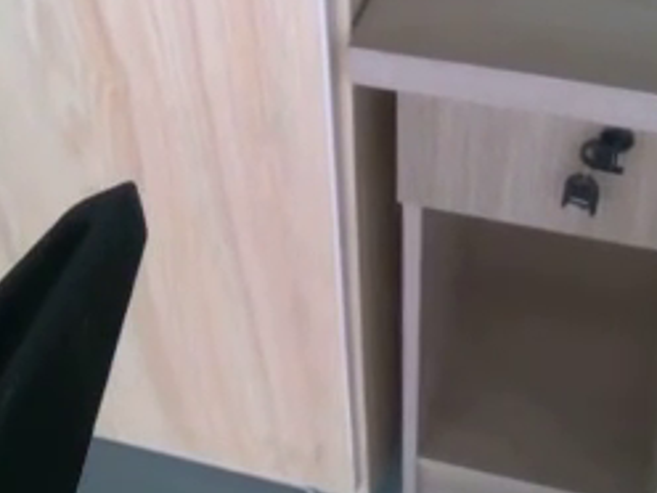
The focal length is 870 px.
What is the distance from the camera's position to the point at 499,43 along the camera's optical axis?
0.513 metres

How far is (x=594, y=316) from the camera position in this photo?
3.296ft

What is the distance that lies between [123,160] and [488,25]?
0.278 m

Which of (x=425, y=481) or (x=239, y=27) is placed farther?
(x=425, y=481)

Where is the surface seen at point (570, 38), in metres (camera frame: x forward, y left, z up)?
(0.514, -0.147, 0.125)

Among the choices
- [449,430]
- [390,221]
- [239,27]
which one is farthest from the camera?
[449,430]

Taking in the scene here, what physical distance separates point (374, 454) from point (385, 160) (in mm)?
404

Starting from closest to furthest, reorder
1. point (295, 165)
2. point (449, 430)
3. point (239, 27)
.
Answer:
point (239, 27) < point (295, 165) < point (449, 430)

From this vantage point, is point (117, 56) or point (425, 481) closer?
point (117, 56)

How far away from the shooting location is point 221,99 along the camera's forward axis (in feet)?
1.871

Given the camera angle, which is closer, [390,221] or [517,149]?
[517,149]

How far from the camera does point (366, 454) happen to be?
2.907 ft

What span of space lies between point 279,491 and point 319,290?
416mm

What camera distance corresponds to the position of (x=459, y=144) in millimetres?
551

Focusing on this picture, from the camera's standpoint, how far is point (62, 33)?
0.568 metres

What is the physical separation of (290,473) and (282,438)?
77mm

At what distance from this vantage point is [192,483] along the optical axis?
1.026 meters

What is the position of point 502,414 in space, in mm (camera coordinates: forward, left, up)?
(950, -194, -184)

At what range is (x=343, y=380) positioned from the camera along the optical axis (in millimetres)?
779

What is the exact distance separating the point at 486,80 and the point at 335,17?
95 millimetres

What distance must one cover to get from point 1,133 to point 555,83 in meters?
0.404

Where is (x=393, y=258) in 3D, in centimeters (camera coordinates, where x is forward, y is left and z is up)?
(74.9, -5.9, -0.9)

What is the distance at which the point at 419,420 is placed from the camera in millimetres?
863
